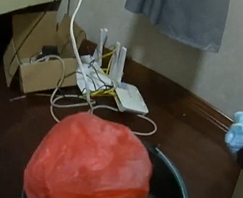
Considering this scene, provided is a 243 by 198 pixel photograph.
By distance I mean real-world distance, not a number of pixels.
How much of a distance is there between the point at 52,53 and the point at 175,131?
0.589m

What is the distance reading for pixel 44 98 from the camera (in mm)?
786

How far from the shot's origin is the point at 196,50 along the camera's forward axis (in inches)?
31.46

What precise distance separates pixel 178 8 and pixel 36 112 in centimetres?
53.6

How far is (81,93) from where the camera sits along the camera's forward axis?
829mm

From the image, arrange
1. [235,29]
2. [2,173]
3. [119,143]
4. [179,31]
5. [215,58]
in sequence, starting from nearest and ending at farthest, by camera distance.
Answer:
[119,143], [2,173], [179,31], [235,29], [215,58]

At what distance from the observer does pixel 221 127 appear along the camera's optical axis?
82.7cm

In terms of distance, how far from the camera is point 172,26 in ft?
2.015

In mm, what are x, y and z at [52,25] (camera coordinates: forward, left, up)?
(951, 285, 332)

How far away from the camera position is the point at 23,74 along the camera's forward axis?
72.8 centimetres

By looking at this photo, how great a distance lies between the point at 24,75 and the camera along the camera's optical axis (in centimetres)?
73.3

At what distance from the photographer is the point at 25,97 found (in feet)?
2.534

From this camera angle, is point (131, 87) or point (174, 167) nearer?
point (174, 167)

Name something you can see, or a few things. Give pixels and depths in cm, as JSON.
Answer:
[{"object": "round black trash bin", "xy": [180, 195], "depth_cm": 31.1}, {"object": "crumpled red plastic bag", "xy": [88, 195], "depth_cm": 7.3}]

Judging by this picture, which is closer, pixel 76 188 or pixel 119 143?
pixel 76 188

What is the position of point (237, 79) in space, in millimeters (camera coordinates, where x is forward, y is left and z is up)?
(750, -410, 85)

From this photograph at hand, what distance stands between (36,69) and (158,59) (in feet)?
1.514

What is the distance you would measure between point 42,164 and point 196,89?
2.761ft
